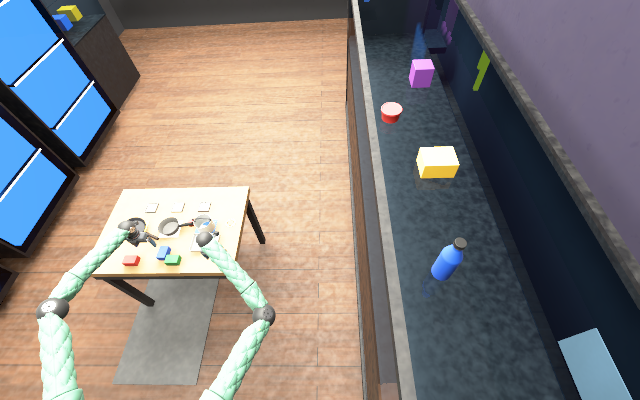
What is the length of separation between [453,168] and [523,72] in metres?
1.609

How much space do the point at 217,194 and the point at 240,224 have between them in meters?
0.351

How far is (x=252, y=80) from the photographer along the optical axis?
4.601 m

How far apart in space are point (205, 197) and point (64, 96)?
243.5 cm

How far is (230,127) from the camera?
13.053 ft

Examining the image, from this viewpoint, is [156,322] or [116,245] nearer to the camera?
[116,245]

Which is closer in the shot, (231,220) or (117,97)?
(231,220)

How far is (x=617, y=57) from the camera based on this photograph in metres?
1.501

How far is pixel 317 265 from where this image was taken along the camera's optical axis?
2.768m

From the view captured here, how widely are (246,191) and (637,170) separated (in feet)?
7.323

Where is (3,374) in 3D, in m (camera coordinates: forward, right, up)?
(2.366, -2.484, -1.369)

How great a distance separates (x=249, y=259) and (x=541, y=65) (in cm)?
273.8

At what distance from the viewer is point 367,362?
1977 mm

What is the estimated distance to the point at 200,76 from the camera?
474.3cm

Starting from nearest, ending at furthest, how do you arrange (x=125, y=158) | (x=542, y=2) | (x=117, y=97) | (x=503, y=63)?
(x=503, y=63) → (x=542, y=2) → (x=125, y=158) → (x=117, y=97)

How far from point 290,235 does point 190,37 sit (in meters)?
4.693

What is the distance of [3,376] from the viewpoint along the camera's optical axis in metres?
2.358

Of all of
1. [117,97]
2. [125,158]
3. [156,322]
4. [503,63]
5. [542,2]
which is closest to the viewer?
[503,63]

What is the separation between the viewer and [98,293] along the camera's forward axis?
8.920ft

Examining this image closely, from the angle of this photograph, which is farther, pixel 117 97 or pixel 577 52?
pixel 117 97

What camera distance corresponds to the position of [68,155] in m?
3.360

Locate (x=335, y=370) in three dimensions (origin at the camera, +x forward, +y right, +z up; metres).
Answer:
(2.263, 0.116, -1.280)

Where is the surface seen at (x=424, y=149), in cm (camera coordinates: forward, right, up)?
(128.8, 44.6, 21.6)
